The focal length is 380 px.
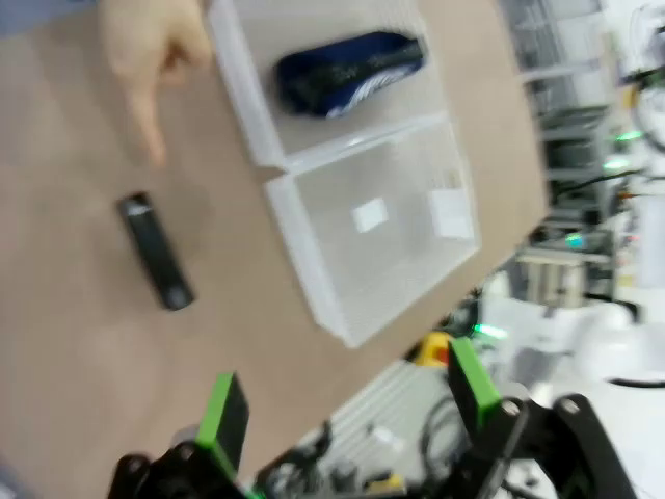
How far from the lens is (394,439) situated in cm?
88.4

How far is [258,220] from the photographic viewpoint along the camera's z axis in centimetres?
43.4

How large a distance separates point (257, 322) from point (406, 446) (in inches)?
28.00

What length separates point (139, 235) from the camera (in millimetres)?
309

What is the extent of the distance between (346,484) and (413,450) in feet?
0.85

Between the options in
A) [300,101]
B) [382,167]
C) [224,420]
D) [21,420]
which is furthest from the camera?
[382,167]

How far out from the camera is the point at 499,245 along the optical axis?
73.7 centimetres

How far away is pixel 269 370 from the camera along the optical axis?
46.3 cm

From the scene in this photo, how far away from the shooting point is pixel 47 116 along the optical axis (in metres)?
0.26

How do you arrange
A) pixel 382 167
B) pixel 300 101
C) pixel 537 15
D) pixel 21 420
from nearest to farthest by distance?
pixel 21 420 → pixel 300 101 → pixel 382 167 → pixel 537 15

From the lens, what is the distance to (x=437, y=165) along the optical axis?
546mm

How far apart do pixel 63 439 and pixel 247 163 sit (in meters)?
0.36

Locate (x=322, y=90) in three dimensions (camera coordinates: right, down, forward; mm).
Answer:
(-3, -186, 393)

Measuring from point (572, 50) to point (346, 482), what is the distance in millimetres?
3560

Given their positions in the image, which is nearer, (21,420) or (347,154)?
(21,420)

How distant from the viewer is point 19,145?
245 millimetres

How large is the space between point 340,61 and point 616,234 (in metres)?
1.95

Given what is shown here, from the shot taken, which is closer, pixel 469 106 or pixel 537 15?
pixel 469 106

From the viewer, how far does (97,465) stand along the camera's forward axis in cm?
30.6

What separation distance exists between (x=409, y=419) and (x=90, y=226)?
0.87m

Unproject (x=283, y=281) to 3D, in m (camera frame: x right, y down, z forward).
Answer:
(-0.052, 0.029, 0.462)

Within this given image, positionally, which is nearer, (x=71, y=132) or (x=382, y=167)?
(x=71, y=132)

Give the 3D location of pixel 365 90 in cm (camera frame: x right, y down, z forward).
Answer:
(4.9, -20.4, 43.0)
